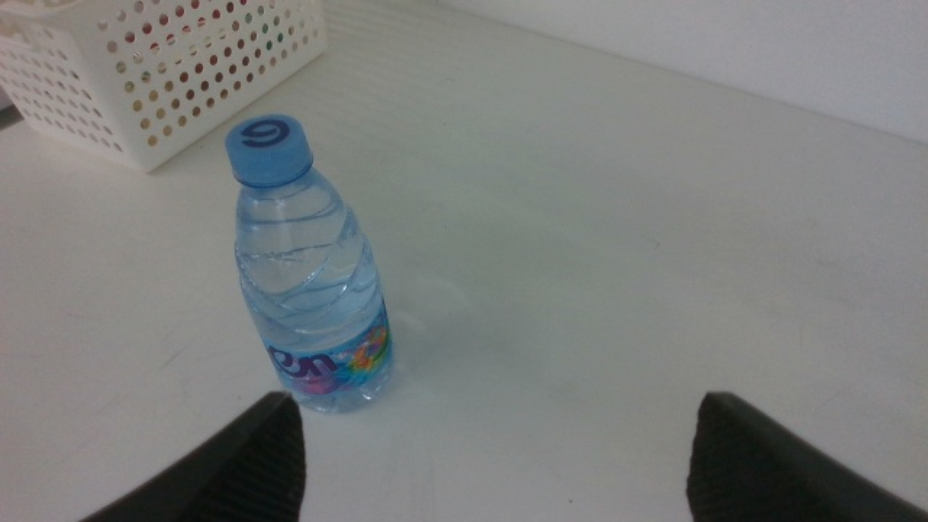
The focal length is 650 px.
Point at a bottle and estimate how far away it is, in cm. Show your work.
Location: (308, 270)
Endpoints: (240, 281), (369, 245)
Apparent span = √((369 - 240)² + (281 - 245)²) = 134 px
Actual span ≈ 6.0 cm
Distance = focal length × actual span / apparent span = 650 × 6.0 / 134 = 29.1 cm
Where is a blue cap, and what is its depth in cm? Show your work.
Location: (268, 151)
Endpoints: (231, 163), (304, 139)
Apparent span = √((304 - 231)² + (163 - 139)²) = 77 px
Actual span ≈ 3.0 cm
Distance = focal length × actual span / apparent span = 650 × 3.0 / 77 = 25.3 cm
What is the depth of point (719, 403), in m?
0.108
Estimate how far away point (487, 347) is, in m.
0.392
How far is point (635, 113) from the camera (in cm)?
55.4
